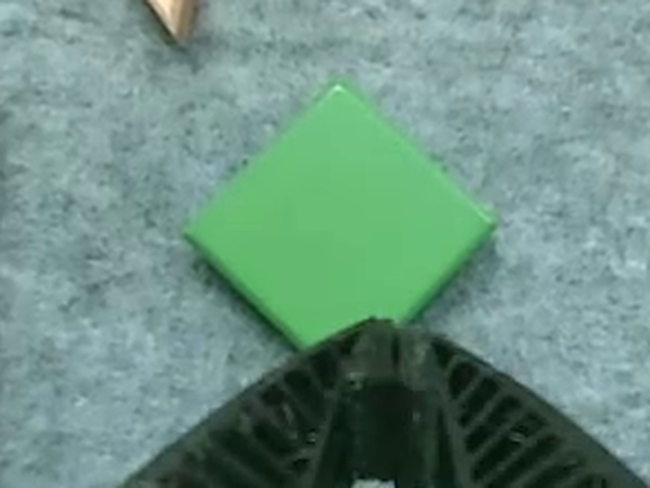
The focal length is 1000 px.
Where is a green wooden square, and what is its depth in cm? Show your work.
Location: (340, 216)
Edges: (260, 314), (416, 147)
Size in the image = √((416 - 260)² + (314 - 147)²) = 229 px
True size ≈ 3.5 cm
Distance from the camera = focal length · true size / size in the image = 1000 · 3.5 / 229 = 15.3 cm
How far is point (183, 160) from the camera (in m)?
0.167
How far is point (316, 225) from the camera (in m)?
0.156
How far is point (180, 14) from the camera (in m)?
0.162
